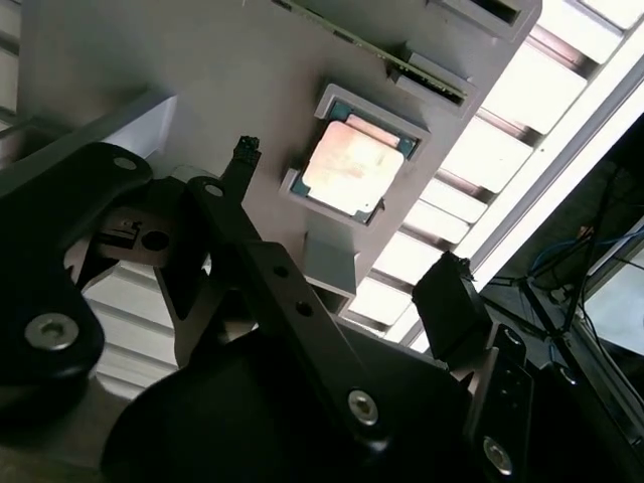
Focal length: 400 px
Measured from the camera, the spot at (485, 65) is 19.1 cm away.
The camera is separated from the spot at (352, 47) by 18.9 cm.
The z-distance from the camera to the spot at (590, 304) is 116.2 cm.
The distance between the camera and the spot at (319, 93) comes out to 20.1 cm.
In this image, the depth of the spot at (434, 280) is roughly 14.5 cm.
